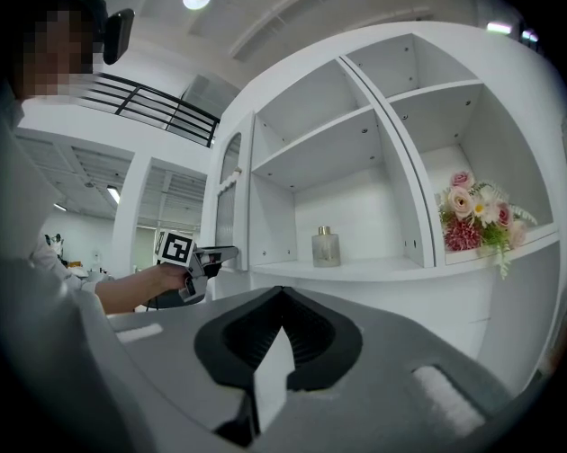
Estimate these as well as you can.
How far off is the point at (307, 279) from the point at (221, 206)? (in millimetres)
Approx. 466 mm.
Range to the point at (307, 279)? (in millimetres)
Approx. 522 mm.
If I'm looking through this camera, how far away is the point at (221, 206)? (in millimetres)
Approx. 544 mm.
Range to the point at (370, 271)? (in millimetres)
Approx. 183 mm.
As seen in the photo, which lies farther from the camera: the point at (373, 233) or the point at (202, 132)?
The point at (202, 132).
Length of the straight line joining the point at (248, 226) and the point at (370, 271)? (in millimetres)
Approx. 326 mm.
